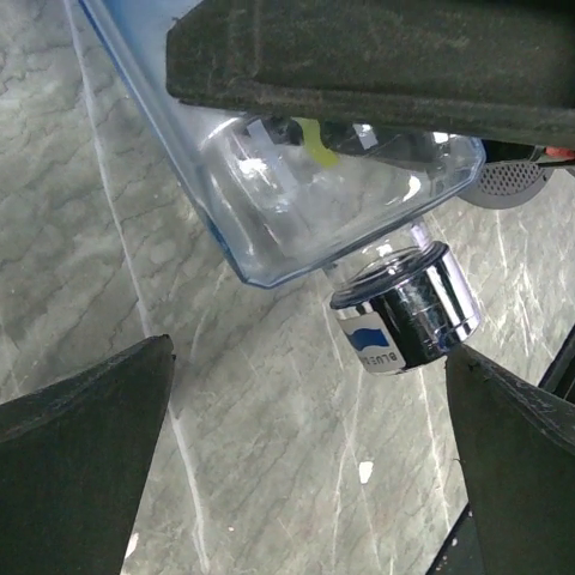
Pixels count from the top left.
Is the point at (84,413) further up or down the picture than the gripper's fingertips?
down

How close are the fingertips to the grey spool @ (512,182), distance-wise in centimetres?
21.8 cm

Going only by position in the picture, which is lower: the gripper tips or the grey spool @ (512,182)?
the gripper tips

